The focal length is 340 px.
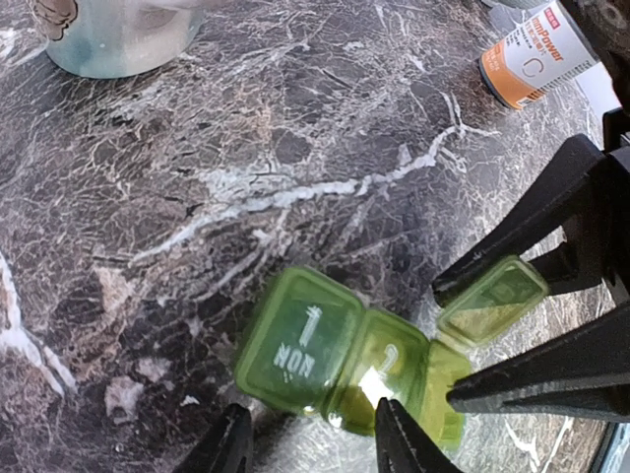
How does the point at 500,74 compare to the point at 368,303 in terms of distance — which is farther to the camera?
the point at 500,74

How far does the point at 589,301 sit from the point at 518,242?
0.217 metres

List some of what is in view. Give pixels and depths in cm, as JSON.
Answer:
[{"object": "bottle", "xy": [536, 59], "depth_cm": 16.9}]

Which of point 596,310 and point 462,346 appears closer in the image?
point 462,346

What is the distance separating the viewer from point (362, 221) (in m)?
0.139

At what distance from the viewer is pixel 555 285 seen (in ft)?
0.370

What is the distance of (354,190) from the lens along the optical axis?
14.1 cm

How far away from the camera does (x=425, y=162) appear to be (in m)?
0.162

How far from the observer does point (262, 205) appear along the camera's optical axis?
0.123 meters

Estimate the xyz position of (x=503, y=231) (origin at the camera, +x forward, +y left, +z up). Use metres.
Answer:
(0.102, -0.067, 0.002)

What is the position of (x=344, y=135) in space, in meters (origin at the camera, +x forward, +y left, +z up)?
(0.145, -0.017, 0.045)

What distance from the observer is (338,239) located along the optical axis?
0.434 feet

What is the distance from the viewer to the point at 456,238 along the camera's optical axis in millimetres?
159

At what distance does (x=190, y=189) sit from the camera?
0.373ft

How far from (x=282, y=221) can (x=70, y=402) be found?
100mm

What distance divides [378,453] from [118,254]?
0.347 ft

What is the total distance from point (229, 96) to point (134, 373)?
11.0 centimetres

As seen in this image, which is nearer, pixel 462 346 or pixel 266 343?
pixel 266 343
